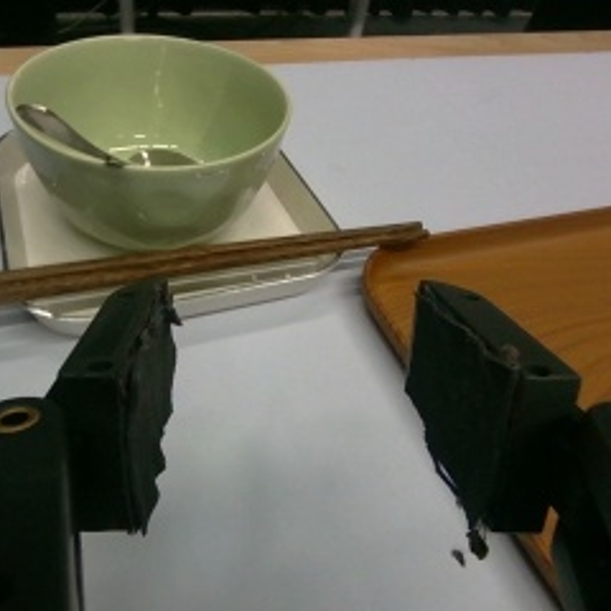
**Question:** Starting from the middle of the photo, should the arm slide right or left to touch the green bowl at (x=148, y=92)?
**Answer:** Left

**Question:** Would the small white tray at (x=44, y=240) mostly fit inside a crop of the image's left half?
**Answer:** Yes

